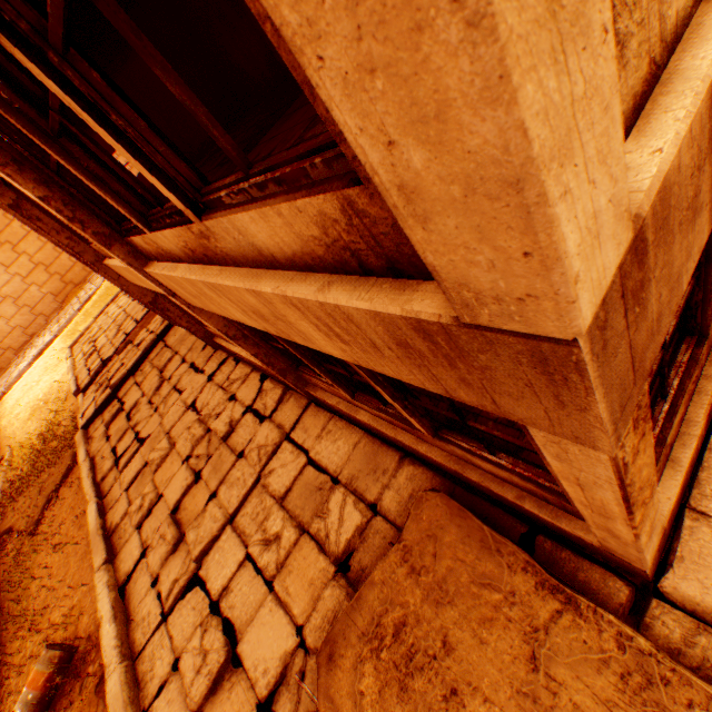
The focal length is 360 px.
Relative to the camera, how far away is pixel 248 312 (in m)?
2.77

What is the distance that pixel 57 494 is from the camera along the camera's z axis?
12.3 m

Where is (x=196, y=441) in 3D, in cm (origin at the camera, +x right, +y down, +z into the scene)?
(-364, 194, 812)

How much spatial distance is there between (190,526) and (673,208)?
760 centimetres

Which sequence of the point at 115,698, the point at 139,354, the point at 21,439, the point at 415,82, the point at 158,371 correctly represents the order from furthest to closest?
the point at 21,439 > the point at 139,354 > the point at 158,371 > the point at 115,698 > the point at 415,82

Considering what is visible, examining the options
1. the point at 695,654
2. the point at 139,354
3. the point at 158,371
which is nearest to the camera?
the point at 695,654

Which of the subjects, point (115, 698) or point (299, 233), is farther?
point (115, 698)

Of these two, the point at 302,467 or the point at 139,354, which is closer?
the point at 302,467

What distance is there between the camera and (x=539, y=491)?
3053 millimetres

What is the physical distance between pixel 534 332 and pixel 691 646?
3.55 meters

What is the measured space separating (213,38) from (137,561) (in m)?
11.3

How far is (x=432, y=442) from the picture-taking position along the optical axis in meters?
4.11

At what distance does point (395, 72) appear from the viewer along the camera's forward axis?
491mm

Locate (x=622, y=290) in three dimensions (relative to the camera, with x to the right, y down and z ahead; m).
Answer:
(0.65, -0.16, 0.87)

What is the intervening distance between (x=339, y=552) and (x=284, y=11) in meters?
5.05

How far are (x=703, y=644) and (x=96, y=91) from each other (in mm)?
5050

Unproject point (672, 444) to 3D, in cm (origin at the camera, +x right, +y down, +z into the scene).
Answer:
(266, 74, 299)

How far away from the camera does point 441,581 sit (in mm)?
3332

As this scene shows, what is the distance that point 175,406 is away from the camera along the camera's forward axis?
9.79m

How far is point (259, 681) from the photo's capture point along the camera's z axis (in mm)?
4234

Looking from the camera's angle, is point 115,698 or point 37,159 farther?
point 115,698

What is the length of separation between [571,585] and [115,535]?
9.04 meters

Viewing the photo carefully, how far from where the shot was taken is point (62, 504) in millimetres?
11609
